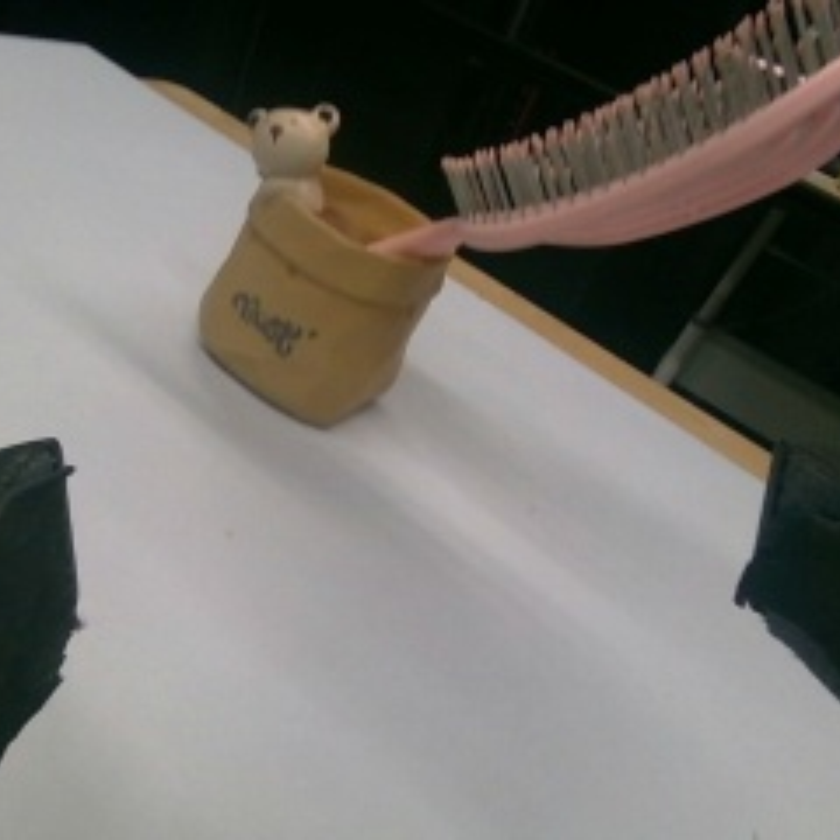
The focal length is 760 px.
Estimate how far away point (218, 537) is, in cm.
23.5
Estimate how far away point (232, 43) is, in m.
1.39
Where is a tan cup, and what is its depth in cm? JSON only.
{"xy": [309, 306], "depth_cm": 27.3}
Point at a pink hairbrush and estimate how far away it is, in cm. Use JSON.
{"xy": [740, 120], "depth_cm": 18.0}
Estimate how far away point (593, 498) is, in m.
0.33
